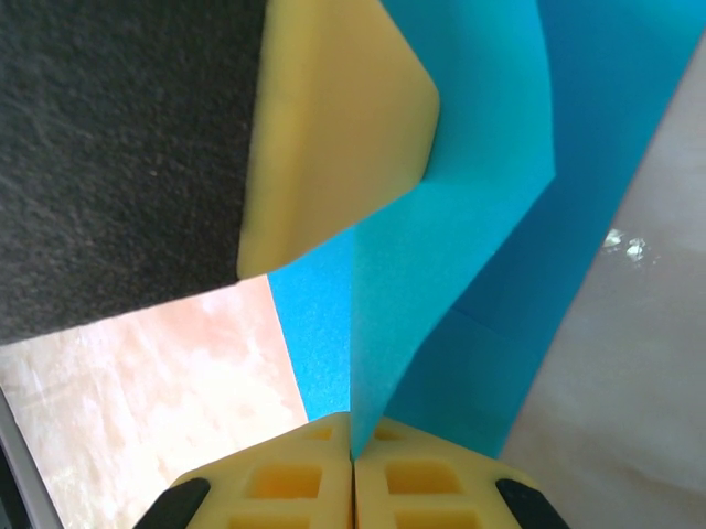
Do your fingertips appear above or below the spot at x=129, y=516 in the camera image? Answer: Above.
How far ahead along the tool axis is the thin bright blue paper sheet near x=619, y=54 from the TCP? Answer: About 1.5 cm.
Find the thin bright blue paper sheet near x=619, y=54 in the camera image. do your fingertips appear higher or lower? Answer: Lower.
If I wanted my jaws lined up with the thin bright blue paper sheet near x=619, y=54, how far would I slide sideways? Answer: 4.6 cm right.
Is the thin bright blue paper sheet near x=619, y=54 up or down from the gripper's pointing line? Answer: Up.
